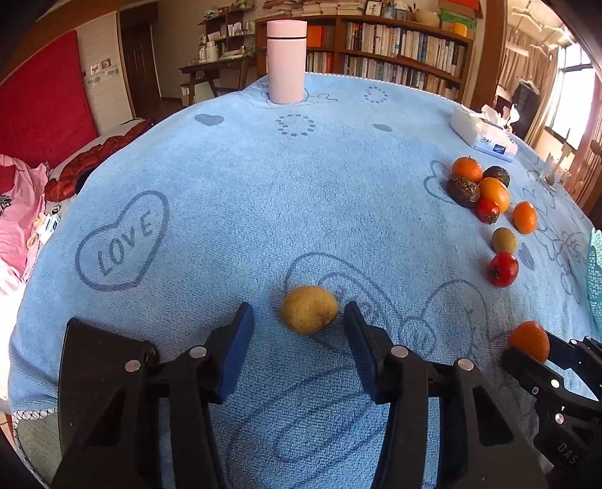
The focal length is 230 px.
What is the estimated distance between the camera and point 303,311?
0.341 feet

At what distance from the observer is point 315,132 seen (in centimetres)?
24.8

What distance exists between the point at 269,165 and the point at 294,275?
10.9 centimetres

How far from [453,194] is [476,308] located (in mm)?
122

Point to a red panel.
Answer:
(41, 98)

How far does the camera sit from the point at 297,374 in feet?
0.338

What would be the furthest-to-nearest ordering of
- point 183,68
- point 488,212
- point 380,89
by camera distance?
point 183,68 → point 380,89 → point 488,212

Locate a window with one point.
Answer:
(572,101)

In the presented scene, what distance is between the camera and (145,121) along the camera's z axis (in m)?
1.193

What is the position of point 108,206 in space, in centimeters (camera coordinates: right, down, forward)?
(-13.5, -3.0, 12.2)

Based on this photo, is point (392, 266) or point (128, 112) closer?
point (392, 266)

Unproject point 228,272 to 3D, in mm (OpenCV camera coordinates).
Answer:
(-41, 14, 130)

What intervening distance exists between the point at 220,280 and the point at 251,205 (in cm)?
6.4

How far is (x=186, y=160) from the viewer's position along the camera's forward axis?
0.165 metres

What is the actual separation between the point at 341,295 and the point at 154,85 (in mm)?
5231

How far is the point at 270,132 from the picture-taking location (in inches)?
9.31

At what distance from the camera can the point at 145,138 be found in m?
0.183

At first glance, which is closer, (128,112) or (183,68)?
(183,68)

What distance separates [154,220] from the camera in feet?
0.422
